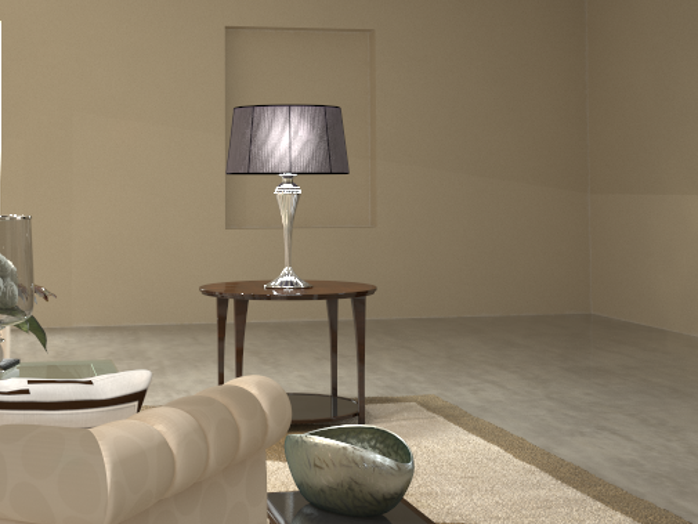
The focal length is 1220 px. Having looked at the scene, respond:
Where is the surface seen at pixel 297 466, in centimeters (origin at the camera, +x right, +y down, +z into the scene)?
(-12, 46, 283)

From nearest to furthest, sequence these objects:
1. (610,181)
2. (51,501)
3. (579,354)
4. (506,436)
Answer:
1. (51,501)
2. (506,436)
3. (579,354)
4. (610,181)

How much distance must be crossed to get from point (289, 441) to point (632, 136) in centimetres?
568

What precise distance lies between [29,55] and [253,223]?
184cm

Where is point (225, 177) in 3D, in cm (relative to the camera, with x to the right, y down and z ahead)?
(-82, -56, 812)

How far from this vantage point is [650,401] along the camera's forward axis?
523 centimetres

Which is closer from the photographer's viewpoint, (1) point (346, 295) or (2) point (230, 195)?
(1) point (346, 295)

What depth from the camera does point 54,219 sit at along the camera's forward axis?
7690 millimetres

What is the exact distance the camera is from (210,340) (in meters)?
7.11

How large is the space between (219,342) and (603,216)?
14.3 feet

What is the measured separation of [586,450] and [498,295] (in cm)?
426

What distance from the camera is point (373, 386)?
5554 millimetres

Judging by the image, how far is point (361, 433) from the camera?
292cm

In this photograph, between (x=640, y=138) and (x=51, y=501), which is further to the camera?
(x=640, y=138)

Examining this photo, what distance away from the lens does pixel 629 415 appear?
4920mm

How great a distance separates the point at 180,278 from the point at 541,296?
2.50m

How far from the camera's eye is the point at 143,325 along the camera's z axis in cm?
785

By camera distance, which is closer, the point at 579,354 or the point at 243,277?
the point at 579,354

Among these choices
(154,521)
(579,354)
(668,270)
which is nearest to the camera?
(154,521)

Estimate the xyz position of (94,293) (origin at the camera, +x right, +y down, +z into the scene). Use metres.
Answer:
(-1.62, 0.20, 7.79)

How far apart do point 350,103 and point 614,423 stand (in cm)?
406

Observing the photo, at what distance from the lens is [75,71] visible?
7663 mm

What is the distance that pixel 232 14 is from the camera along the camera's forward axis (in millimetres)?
7917
